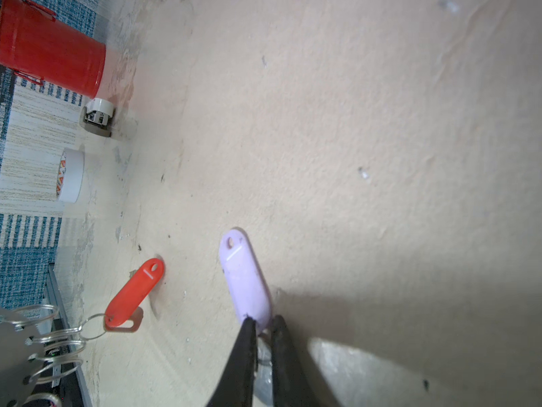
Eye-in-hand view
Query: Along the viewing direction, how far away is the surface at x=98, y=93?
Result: Approximately 378 millimetres.
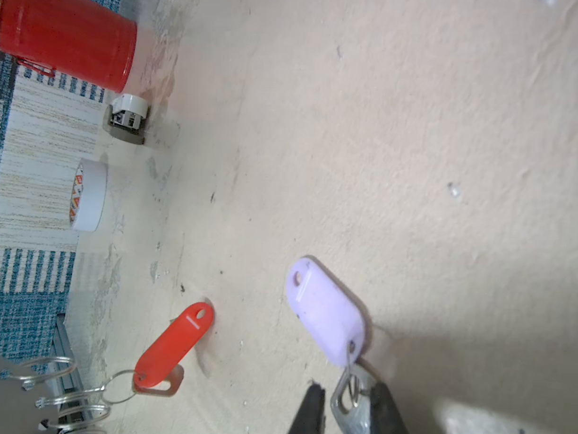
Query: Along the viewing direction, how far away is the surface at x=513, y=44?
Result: Approximately 81 millimetres.
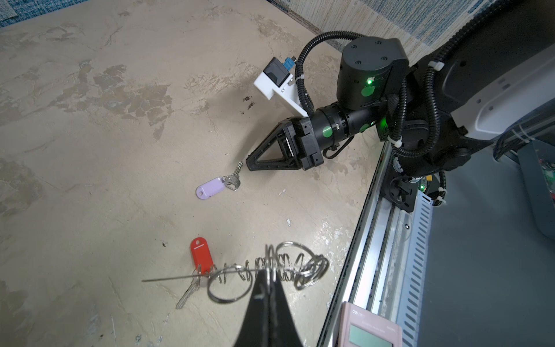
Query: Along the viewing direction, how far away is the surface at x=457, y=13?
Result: Approximately 445 millimetres.
